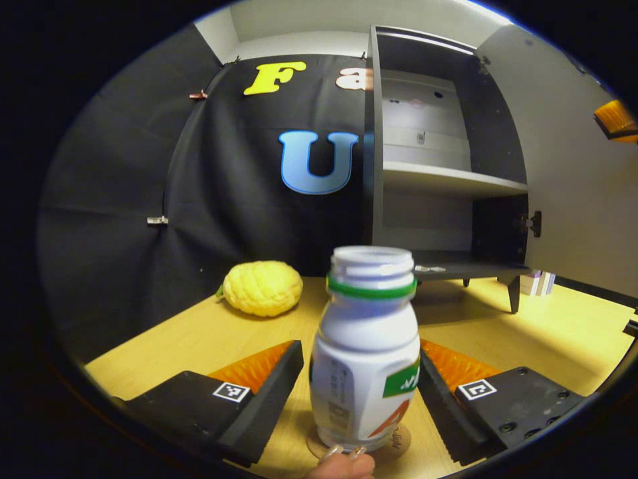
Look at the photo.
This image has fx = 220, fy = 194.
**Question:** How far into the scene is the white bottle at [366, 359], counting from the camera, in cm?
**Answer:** 7.9cm.

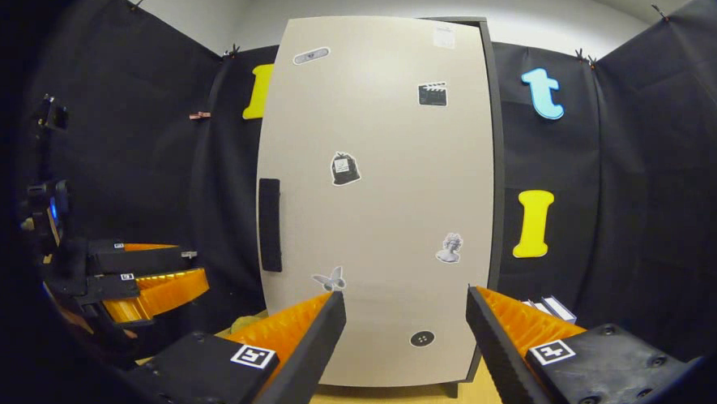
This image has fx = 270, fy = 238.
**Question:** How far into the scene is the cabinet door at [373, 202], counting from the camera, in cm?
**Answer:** 36.0cm.

